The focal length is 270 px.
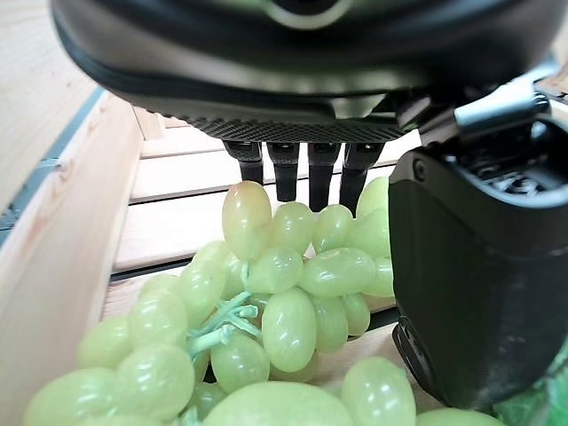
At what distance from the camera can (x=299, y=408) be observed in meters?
0.062

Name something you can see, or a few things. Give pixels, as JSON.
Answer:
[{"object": "green grapes", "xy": [274, 293]}]

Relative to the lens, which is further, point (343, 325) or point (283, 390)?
point (343, 325)

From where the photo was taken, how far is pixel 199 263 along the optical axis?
10.6 centimetres

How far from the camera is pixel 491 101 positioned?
0.051 metres

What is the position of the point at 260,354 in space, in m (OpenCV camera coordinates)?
(-0.013, 0.044, 0.091)

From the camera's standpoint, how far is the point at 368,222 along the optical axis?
12.2 cm

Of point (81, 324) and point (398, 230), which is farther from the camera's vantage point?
point (81, 324)

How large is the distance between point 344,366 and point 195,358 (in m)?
0.063

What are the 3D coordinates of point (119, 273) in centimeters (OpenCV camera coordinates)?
(-10.7, 3.0, 16.2)

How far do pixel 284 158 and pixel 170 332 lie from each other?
0.268 feet

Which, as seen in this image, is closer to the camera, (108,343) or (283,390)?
(283,390)

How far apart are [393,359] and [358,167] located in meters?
0.087

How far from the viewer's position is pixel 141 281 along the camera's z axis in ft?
0.511

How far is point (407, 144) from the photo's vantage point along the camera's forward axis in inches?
10.39

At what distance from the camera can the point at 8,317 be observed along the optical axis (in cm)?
8.6

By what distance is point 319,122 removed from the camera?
64 millimetres
